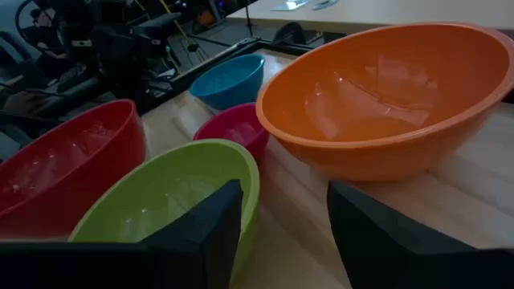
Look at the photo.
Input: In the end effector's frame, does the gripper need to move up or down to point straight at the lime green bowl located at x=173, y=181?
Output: Down.
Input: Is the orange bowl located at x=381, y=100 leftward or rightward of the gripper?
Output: Right.
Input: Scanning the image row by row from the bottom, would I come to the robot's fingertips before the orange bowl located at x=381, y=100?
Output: Yes.
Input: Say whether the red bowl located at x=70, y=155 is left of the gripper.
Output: Yes.
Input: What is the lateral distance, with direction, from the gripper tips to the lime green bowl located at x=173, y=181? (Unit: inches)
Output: Left by 4.3 in.
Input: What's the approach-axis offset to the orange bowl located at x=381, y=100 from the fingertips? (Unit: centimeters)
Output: 22.2 cm.
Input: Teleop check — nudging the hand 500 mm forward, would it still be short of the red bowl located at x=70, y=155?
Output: No.
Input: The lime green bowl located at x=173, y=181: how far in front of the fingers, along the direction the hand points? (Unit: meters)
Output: 0.170 m.
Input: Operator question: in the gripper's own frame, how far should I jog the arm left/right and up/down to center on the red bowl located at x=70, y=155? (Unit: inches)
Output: Left by 12.5 in; down by 4.2 in.
